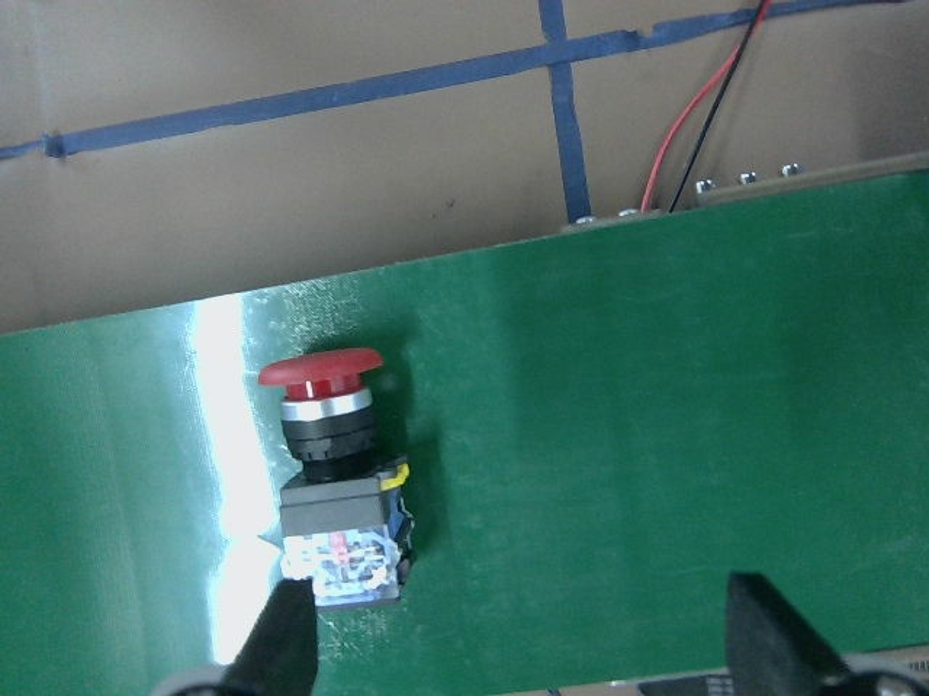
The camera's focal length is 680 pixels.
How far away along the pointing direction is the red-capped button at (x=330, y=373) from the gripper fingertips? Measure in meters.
0.063 m
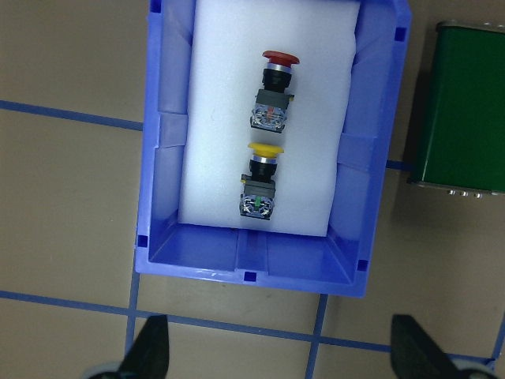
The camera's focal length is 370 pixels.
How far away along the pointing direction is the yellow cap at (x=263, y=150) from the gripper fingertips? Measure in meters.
0.225 m
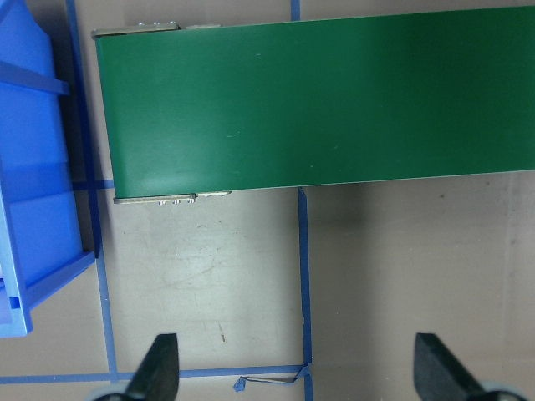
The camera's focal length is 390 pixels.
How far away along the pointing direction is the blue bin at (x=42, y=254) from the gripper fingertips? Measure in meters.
0.205 m
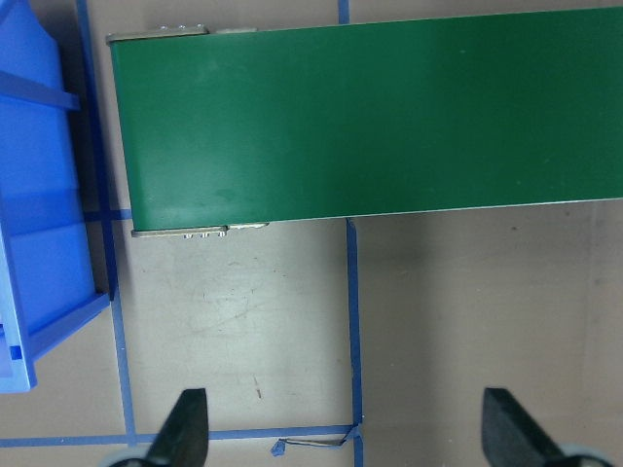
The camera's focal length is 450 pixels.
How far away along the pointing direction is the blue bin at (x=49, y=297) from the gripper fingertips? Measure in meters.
0.206 m
